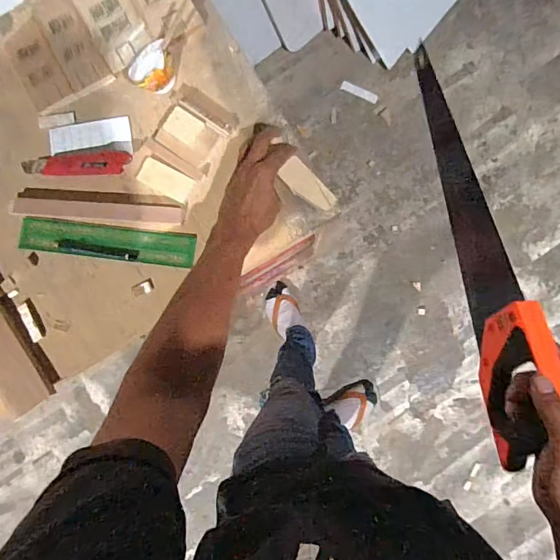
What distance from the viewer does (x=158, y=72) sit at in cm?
58.1

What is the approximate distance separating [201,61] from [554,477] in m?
0.642

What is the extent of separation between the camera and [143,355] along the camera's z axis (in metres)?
0.384

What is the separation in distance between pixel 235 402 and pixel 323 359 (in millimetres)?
311

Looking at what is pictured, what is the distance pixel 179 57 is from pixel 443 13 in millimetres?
1089

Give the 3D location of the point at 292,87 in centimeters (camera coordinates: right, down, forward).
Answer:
(3.8, -62.2, 138.8)

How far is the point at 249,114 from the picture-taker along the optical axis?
62.2 centimetres

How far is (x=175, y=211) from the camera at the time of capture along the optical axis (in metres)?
0.618

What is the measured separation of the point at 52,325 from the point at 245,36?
1.014 metres

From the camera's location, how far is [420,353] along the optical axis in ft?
4.460

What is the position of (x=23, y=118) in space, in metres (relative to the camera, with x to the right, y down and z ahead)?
(-0.372, -0.235, 0.619)

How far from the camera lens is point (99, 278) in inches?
24.50

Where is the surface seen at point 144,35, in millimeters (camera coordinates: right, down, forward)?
(-194, -351, 607)

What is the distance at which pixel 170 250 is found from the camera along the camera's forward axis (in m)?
0.615

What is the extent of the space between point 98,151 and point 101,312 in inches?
9.00

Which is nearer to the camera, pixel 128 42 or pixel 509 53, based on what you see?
pixel 128 42

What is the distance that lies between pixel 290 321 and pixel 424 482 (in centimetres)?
62.6

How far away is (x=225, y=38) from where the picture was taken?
62.9 cm

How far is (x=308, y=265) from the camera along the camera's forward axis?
54.48 inches

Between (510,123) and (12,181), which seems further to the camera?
(510,123)
